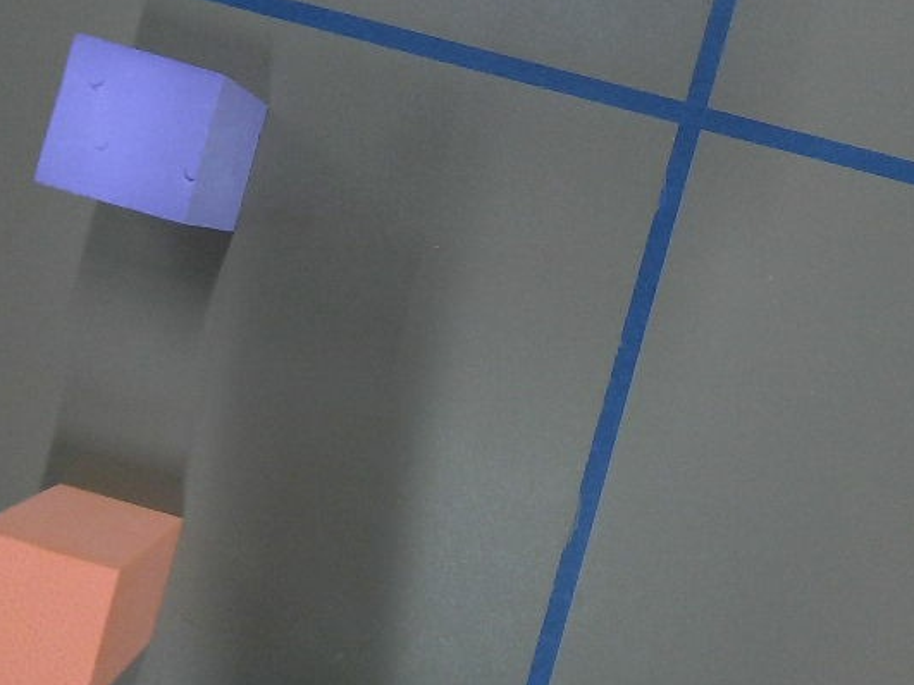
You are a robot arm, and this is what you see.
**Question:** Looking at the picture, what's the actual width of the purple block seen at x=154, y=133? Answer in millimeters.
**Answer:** approximately 79 mm

